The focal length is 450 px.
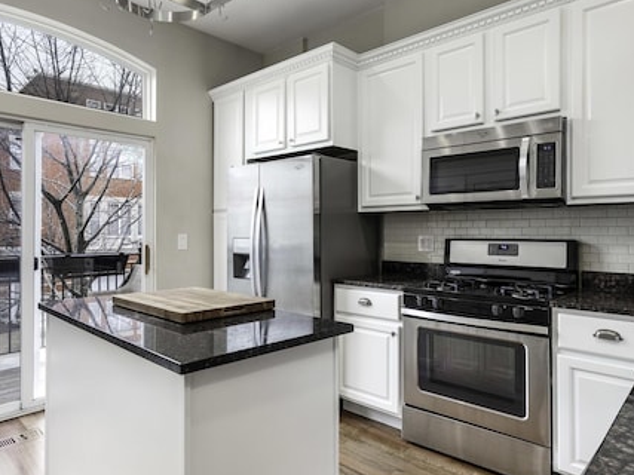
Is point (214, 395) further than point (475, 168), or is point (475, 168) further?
point (475, 168)

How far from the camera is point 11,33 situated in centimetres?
292

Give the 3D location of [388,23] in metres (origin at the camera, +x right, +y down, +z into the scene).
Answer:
(0.55, -1.67, 3.58)

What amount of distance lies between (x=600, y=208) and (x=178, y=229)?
2.99 meters

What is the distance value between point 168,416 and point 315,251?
6.16 feet

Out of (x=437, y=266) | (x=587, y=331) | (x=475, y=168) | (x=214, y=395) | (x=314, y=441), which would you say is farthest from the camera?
(x=437, y=266)

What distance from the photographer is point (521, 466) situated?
2349 millimetres

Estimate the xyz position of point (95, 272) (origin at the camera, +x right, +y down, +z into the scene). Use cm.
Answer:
(-169, 27, 335)

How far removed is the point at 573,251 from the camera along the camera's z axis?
273cm

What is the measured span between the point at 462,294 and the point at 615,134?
1.08m

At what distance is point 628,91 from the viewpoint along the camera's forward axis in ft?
7.57

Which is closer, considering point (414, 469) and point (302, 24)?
point (414, 469)

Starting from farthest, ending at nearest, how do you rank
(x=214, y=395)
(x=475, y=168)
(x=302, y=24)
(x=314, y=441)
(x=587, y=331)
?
1. (x=302, y=24)
2. (x=475, y=168)
3. (x=587, y=331)
4. (x=314, y=441)
5. (x=214, y=395)

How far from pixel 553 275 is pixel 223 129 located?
2777mm

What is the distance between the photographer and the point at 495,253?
9.77 ft

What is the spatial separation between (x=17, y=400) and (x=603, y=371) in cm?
346

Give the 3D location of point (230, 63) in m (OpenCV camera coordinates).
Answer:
(-0.82, -1.64, 4.21)

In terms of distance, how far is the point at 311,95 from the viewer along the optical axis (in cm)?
328

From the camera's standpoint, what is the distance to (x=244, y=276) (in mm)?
3644

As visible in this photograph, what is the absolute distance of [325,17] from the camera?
378cm

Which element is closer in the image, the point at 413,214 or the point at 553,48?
the point at 553,48

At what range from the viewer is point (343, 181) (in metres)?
3.25

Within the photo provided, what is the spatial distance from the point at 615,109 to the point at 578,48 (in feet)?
1.23
